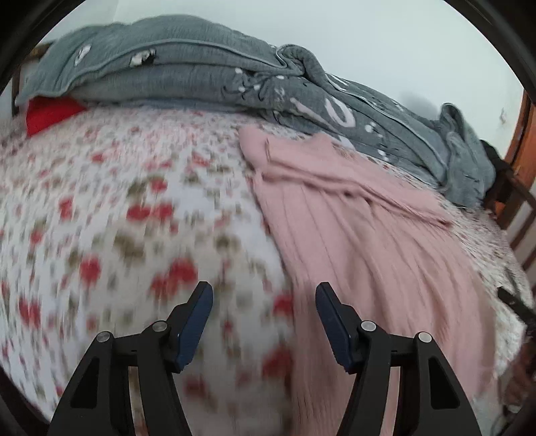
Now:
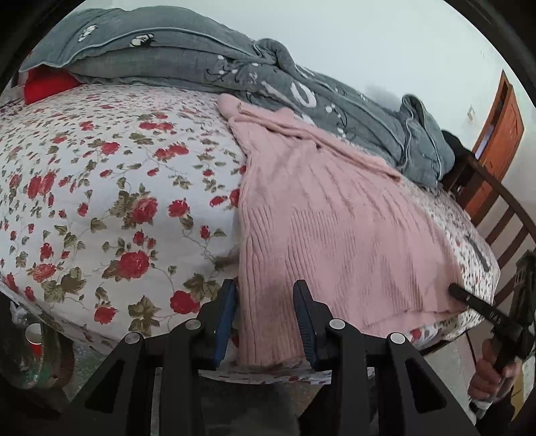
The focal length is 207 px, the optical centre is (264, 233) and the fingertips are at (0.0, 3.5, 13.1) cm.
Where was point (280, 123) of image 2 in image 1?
[321, 173]
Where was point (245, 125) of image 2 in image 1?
[275, 185]
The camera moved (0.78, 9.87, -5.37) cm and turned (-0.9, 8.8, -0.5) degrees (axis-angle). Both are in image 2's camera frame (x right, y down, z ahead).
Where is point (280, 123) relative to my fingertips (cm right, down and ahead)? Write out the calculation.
In image 1: (321, 173)
Lens distortion: too large to triangulate
Depth by eye ≈ 28.8 cm
Right of the camera ≈ 2.6 cm
Down from the camera ≈ -17.1 cm
Offset = (right, down, depth) - fingertips = (2.6, -17.1, 28.8) - (0.0, 3.5, 13.1) = (2.6, -20.6, 15.7) cm
Between the fingers? no
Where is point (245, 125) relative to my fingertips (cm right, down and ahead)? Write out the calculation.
In image 1: (275, 185)
Lens distortion: too large to triangulate
Depth by eye ≈ 25.9 cm
Right of the camera ≈ -2.6 cm
Down from the camera ≈ -15.0 cm
Offset = (right, down, depth) - fingertips = (-2.6, -15.0, 25.9) - (0.0, 3.5, 13.1) = (-2.6, -18.5, 12.8) cm
Between the fingers? no
